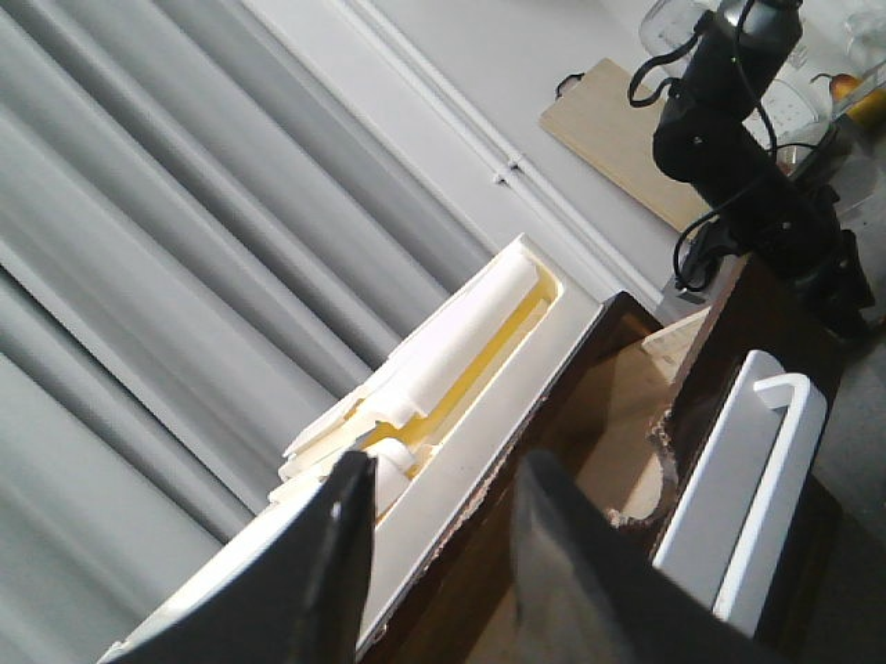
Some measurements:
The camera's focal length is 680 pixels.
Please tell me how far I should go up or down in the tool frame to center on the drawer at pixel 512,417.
down: 0.124m
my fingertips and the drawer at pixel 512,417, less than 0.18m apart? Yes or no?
no
